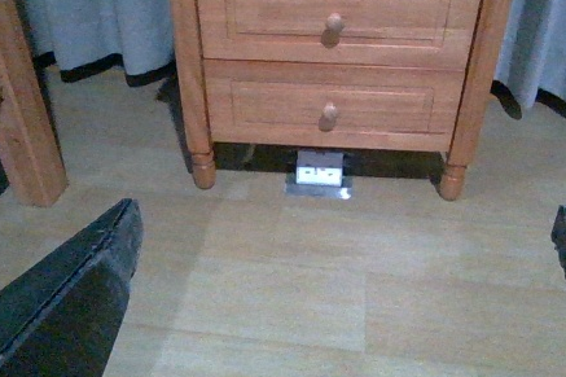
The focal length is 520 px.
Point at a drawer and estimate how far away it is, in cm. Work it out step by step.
Pixel: (266, 9)
Opposite edges: (198, 6), (476, 18)
Size in the image = √((476 − 198)² + (18 − 6)²) = 278 px
Real size ≈ 35.3 cm
Distance from the camera = focal length × real size / size in the image = 520 × 35.3 / 278 = 66.0 cm
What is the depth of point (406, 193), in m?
0.872
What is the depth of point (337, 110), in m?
0.739
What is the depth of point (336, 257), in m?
0.754
